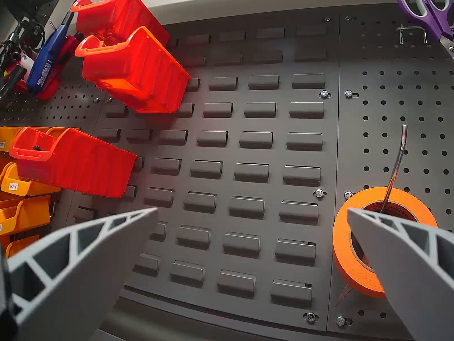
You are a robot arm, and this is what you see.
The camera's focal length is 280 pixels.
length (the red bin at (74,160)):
17.7 cm.
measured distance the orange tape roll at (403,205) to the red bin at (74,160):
40.9 cm.
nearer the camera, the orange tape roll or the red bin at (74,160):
The orange tape roll.
